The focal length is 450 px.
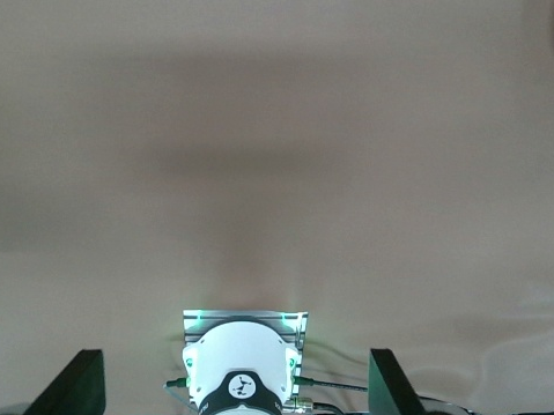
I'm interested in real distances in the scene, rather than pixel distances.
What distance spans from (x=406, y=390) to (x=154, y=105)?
46.3 cm

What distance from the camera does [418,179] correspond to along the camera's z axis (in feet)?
1.96

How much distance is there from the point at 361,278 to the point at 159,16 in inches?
17.84

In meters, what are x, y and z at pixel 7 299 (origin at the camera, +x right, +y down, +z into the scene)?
(-0.399, 0.137, 0.655)

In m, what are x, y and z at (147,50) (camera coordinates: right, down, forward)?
(-0.143, -0.174, 0.483)

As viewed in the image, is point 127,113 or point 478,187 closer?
point 127,113

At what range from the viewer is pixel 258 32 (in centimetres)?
48.4

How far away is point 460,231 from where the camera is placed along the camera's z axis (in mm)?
649

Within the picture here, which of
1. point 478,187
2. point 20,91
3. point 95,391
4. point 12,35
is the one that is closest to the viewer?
point 95,391

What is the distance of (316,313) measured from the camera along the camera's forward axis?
71.3 cm

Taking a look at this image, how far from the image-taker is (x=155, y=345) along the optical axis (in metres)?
0.72

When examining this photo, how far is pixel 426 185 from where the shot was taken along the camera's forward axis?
604 mm

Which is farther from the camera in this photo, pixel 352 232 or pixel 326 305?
pixel 326 305

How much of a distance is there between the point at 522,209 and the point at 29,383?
82.5cm

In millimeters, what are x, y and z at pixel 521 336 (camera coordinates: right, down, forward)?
(414, 220, 776)

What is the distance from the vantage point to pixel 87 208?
0.58 metres

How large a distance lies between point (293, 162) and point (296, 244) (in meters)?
0.13

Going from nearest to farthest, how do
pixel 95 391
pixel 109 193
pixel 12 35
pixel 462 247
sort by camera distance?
pixel 95 391 < pixel 12 35 < pixel 109 193 < pixel 462 247

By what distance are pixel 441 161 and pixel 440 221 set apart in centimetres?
9.6

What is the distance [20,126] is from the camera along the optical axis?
51.8 centimetres

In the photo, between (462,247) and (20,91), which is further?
(462,247)

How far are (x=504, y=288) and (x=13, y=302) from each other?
2.466ft

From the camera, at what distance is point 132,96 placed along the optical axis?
1.671 feet
